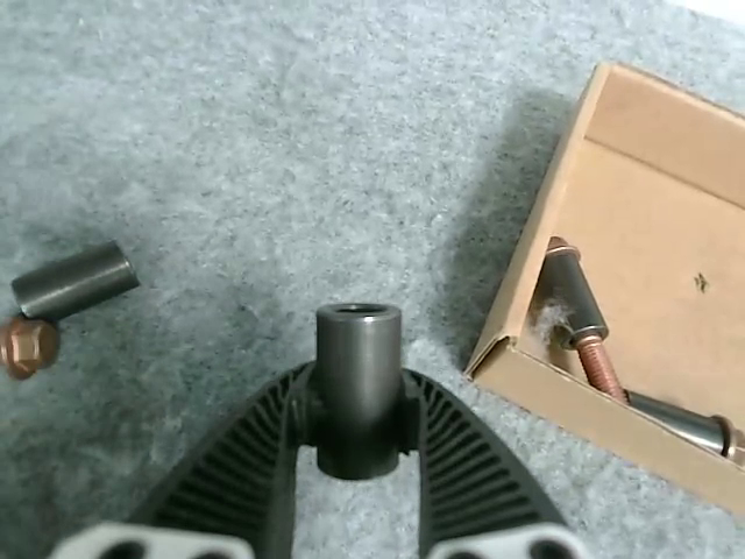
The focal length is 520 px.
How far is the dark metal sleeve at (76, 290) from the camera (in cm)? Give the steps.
Actual size ≈ 1.6 cm
Edges: (64, 260), (84, 307)
Apparent size = √((84 - 64)² + (307 - 260)²) = 51 px
Distance from the camera = focal length · actual size / apparent size = 520 · 1.6 / 51 = 16.3 cm
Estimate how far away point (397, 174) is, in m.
0.231
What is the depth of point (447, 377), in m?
0.187
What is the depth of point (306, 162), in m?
0.224
